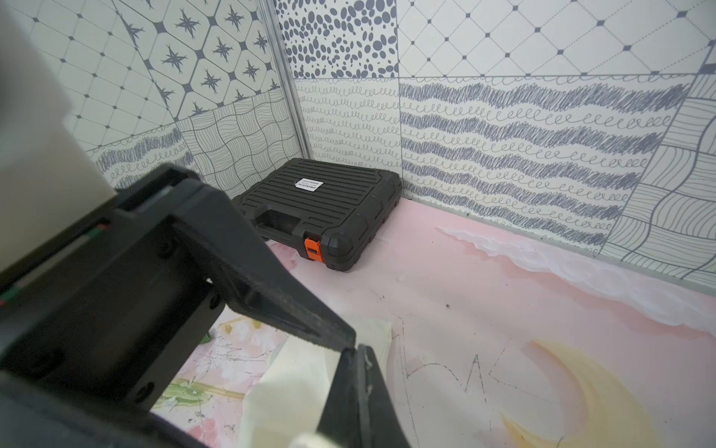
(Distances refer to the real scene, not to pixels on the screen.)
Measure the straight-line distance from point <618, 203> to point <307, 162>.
672 millimetres
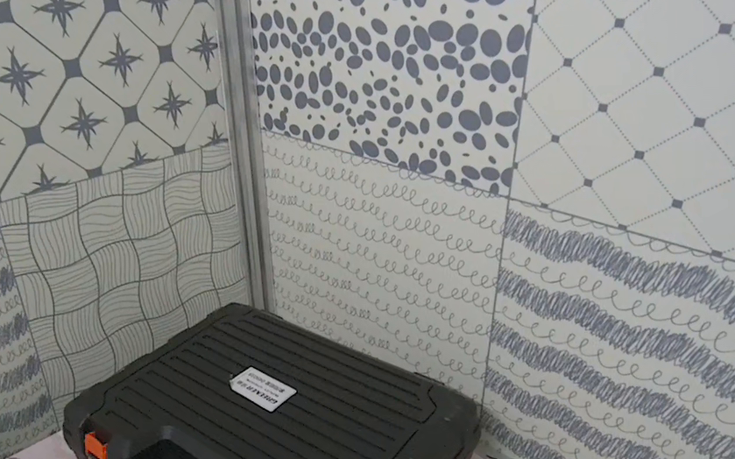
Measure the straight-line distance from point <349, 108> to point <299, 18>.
115 millimetres
